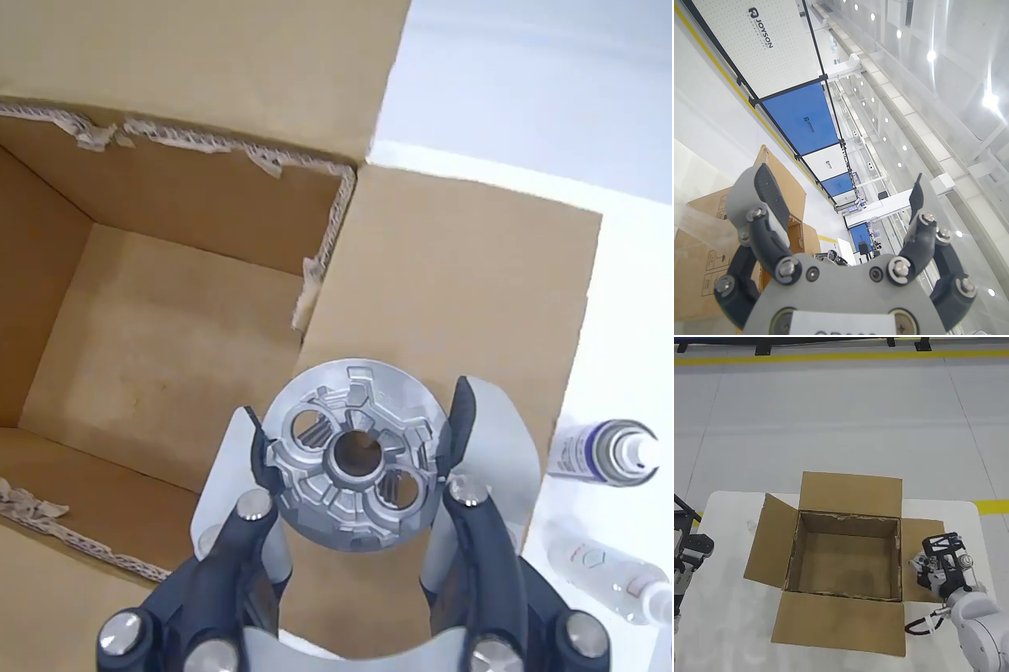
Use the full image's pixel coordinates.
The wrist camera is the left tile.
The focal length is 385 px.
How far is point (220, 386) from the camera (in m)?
0.347
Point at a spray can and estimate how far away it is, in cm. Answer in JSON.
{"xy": [605, 453], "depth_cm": 23.0}
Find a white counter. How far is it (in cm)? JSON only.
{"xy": [643, 328], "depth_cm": 33.1}
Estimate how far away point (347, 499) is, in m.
0.112
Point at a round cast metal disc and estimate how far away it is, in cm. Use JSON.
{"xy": [357, 465], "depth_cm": 11.4}
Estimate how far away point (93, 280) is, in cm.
37.0
